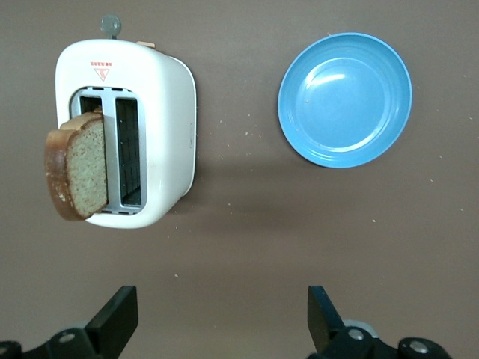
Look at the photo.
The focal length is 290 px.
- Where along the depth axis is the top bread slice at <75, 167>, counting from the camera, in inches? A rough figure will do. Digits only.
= 11
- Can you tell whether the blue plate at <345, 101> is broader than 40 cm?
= nope
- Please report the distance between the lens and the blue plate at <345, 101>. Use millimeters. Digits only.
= 454
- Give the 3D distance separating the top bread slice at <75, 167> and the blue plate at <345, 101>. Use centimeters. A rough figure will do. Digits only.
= 38
